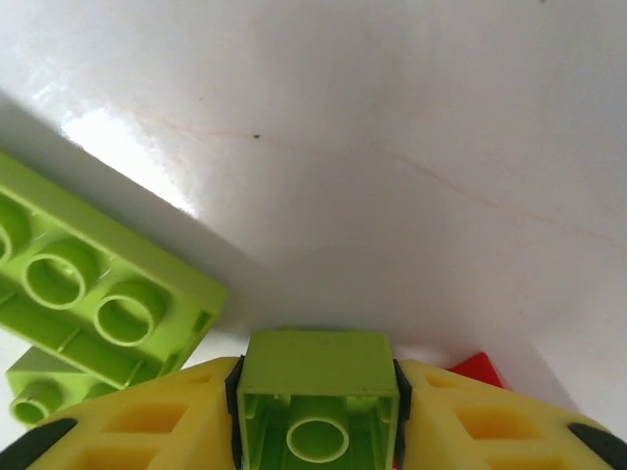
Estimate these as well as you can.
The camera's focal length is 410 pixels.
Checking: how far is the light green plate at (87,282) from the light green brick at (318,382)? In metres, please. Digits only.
0.052
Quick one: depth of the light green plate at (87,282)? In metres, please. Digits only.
0.085
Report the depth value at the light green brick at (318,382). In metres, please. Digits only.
0.083
